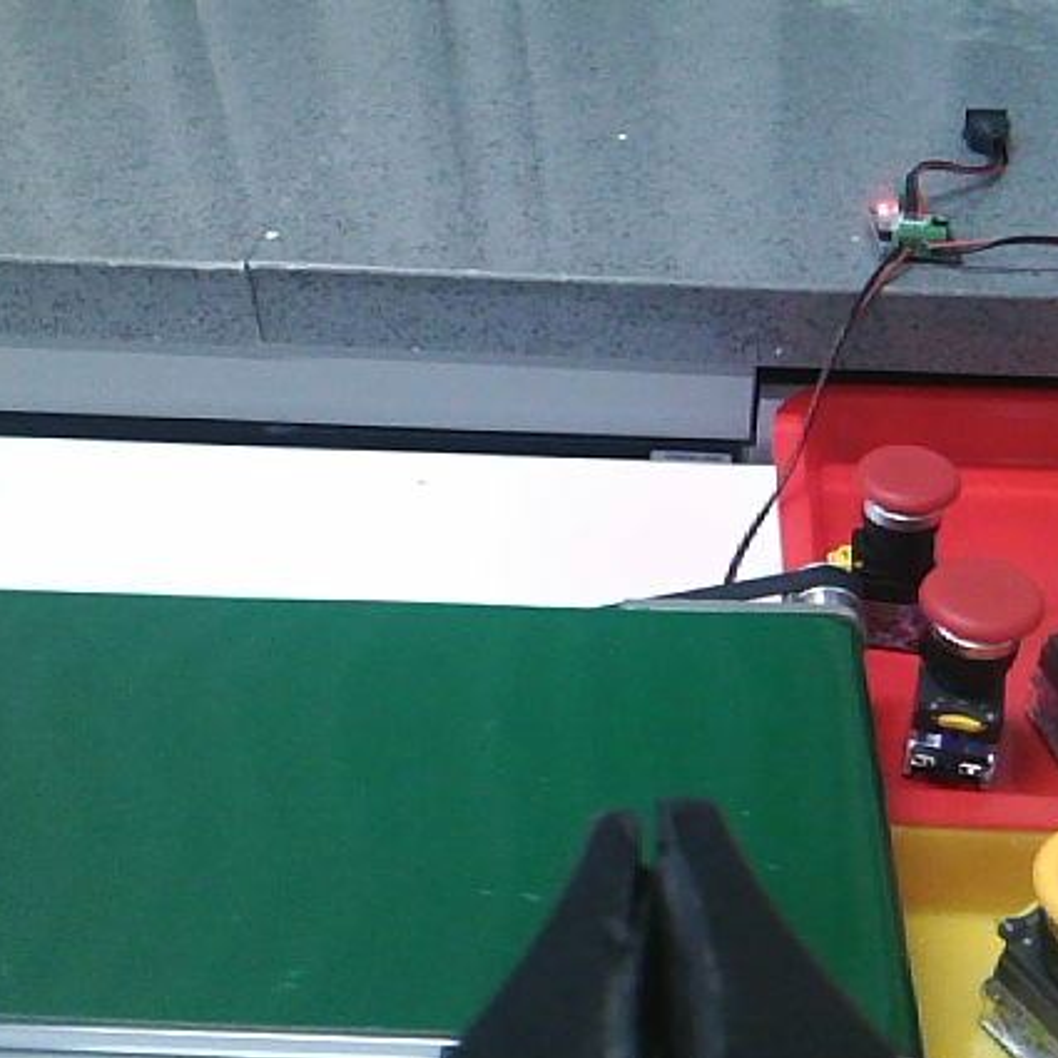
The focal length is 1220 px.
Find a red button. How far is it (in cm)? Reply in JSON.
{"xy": [979, 598], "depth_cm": 38.5}
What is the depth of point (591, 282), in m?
0.516
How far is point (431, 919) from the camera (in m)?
0.305
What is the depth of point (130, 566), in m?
0.517
